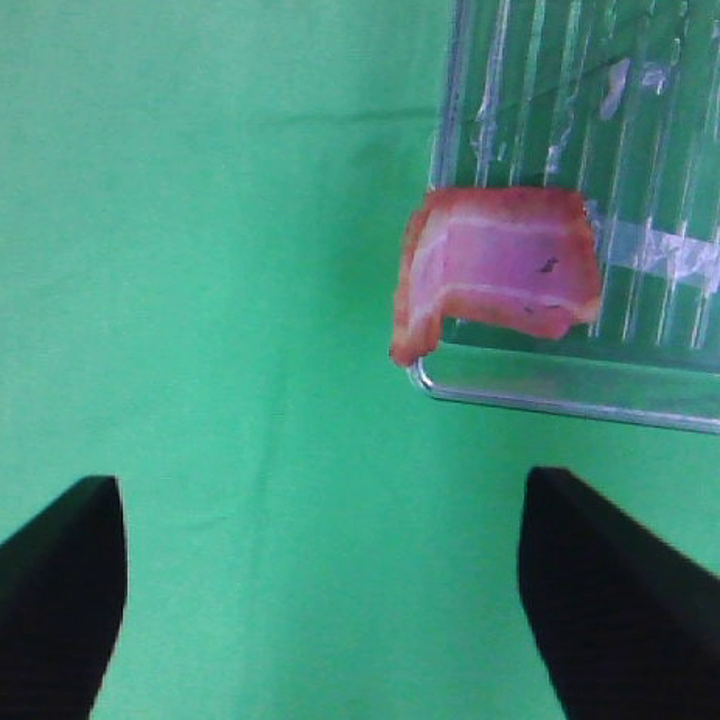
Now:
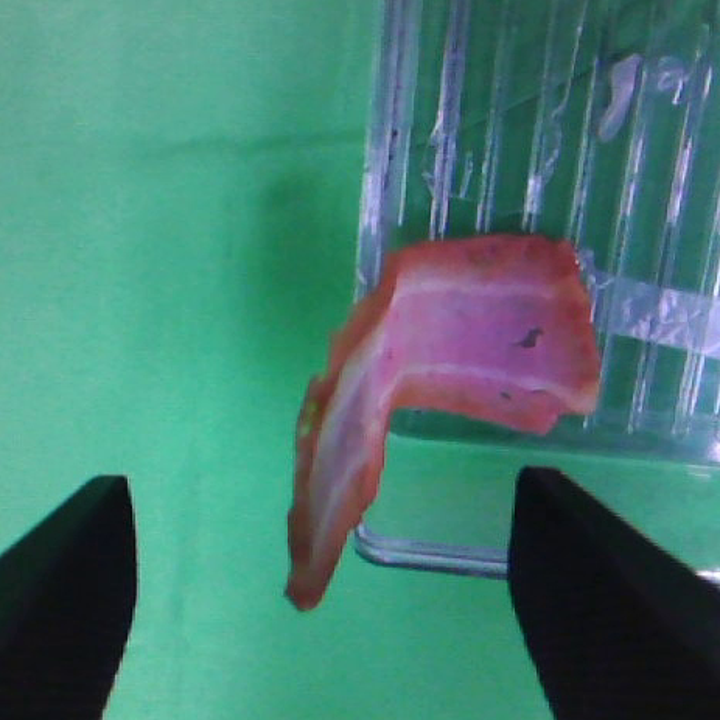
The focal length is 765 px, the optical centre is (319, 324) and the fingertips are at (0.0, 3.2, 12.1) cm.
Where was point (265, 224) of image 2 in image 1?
[352, 177]
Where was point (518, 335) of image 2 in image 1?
[539, 263]
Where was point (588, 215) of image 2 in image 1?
[593, 174]
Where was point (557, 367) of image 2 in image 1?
[568, 287]
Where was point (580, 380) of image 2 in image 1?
[586, 297]
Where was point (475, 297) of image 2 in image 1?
[507, 233]
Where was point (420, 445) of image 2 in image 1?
[462, 348]
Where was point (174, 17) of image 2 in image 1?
[296, 26]
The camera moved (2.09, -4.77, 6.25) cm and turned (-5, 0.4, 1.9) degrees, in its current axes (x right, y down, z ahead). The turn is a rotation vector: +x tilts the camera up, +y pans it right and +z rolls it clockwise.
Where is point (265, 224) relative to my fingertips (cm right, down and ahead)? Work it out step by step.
In image 1: (352, 177)
Lens distortion: small
Without the rotation = (352, 177) rotated by (5, -0.4, -1.9) degrees = (341, 106)
Shift in y = 106 − 224 = -118 px
Pixels from centre = 106 − 324 = -218 px
Depth = (focal length × move down − pixels from centre × move ahead) / shift = (765 × (-4.77) − (-218) × 6.25) / (-118) = (-3649.05 − (-1362.5)) / (-118) = -2286.55 / (-118) = 19.4 cm
Right of the camera = (x − centre x) × depth / focal length = (265 − 319) × 19.4 / 765 = -1.4 cm
Down from the camera = (y − centre y) × depth / focal length = (224 − 324) × 19.4 / 765 = -2.5 cm
Offset = (right, down, depth) − fingertips = (-1.4, -2.5, 19.4) − (0.0, 3.2, 12.1) = (-1.4, -5.7, 7.3) cm
Would closing now pinch that exact spot? no
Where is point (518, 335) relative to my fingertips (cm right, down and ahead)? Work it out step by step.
In image 1: (539, 263)
Lens distortion: small
Without the rotation = (539, 263) rotated by (5, -0.4, -1.9) degrees = (532, 188)
Shift in y = 188 − 335 = -147 px
Pixels from centre = 188 − 324 = -136 px
Depth = (focal length × move down − pixels from centre × move ahead) / shift = (765 × (-4.77) − (-136) × 6.25) / (-147) = (-3649.05 − (-850)) / (-147) = -2799.05 / (-147) = 19.0 cm
Right of the camera = (x − centre x) × depth / focal length = (518 − 319) × 19.0 / 765 = 4.9 cm
Down from the camera = (y − centre y) × depth / focal length = (335 − 324) × 19.0 / 765 = 0.3 cm
Offset = (right, down, depth) − fingertips = (4.9, 0.3, 19.0) − (0.0, 3.2, 12.1) = (4.9, -2.9, 6.9) cm
Would closing now pinch that exact spot? no
